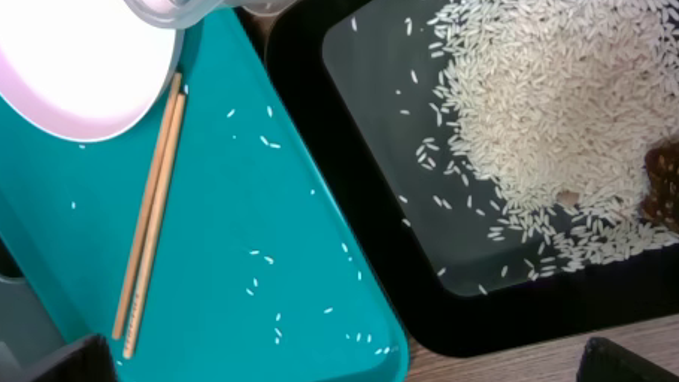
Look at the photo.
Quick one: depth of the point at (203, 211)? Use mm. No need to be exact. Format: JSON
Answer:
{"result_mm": 321}
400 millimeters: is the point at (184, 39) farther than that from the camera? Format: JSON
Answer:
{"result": false}
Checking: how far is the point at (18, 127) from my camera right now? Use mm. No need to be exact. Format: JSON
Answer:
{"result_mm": 366}
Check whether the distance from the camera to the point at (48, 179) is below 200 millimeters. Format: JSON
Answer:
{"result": false}
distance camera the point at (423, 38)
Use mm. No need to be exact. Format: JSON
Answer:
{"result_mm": 231}
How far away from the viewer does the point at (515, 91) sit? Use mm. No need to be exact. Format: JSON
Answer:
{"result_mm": 222}
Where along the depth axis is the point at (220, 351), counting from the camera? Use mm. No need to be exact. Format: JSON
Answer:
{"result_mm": 362}
